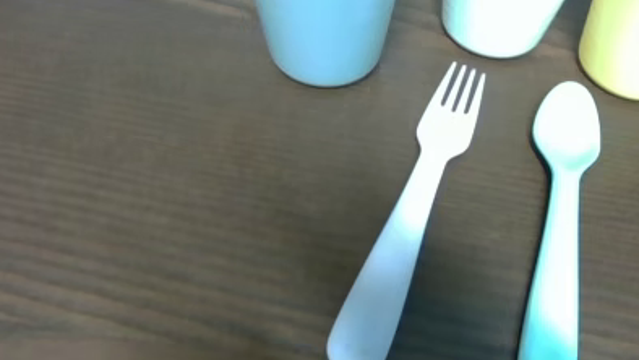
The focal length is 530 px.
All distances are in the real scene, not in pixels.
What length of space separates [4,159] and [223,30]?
4.70 inches

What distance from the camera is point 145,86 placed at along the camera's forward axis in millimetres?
270

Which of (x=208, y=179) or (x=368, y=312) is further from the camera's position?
(x=208, y=179)

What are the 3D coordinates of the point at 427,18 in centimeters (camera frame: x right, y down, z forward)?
(6.2, -9.2, 30.2)

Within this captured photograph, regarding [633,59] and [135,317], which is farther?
[633,59]

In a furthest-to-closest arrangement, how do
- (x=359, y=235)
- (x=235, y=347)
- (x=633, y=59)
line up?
(x=633, y=59), (x=359, y=235), (x=235, y=347)

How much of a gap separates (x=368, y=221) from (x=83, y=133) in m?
0.13

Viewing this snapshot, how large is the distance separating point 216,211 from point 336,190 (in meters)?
0.05

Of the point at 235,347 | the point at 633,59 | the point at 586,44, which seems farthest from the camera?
the point at 586,44

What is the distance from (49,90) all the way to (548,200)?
0.24m

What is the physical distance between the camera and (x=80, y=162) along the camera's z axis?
0.24 meters

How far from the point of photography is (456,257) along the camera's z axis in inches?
8.35

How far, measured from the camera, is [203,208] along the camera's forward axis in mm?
229

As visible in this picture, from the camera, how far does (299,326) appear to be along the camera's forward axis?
0.20 metres

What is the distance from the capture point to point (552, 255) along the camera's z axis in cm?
20.5

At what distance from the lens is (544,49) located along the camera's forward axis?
0.29m

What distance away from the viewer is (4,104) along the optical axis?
26.4 centimetres

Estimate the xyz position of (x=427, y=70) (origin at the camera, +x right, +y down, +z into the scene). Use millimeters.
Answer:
(57, -57, 277)

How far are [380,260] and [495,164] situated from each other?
0.08m

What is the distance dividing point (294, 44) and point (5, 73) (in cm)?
13.9

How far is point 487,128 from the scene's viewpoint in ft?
0.83

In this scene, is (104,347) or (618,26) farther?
(618,26)

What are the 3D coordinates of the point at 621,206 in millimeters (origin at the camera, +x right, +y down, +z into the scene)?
(139, 12, 225)
